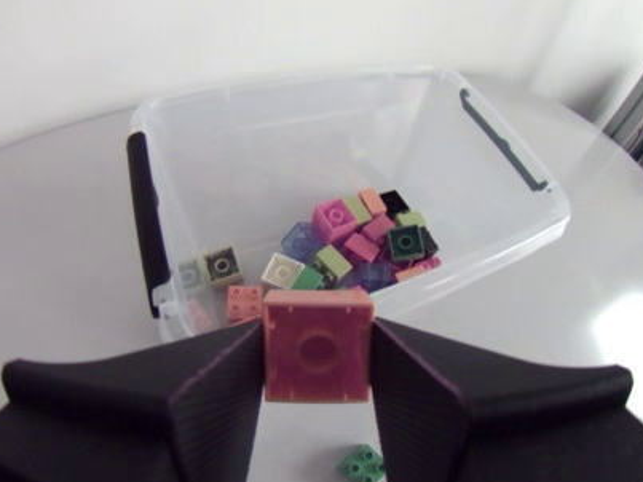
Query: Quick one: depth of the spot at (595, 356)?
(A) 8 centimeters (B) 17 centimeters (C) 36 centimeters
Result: C
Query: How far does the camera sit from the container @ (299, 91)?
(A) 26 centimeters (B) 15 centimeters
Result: A
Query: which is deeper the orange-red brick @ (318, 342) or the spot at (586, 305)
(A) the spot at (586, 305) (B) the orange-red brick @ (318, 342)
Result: A
